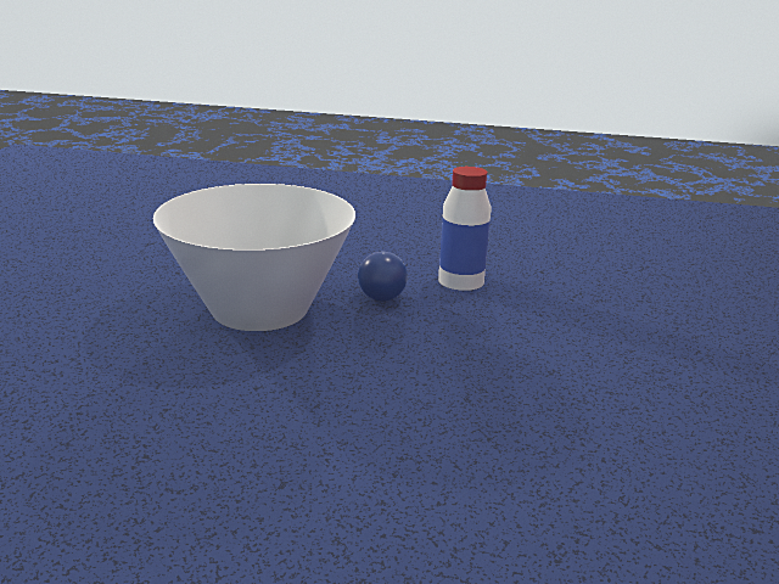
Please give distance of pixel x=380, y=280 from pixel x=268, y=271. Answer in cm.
approximately 12 cm

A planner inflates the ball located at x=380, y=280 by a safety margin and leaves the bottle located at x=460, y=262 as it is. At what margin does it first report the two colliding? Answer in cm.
approximately 4 cm

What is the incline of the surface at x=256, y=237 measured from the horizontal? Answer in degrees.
approximately 65°

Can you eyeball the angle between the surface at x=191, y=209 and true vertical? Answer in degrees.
approximately 24°

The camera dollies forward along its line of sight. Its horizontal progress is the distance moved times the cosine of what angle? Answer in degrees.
approximately 25°

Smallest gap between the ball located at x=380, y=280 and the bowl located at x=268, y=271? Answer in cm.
approximately 3 cm

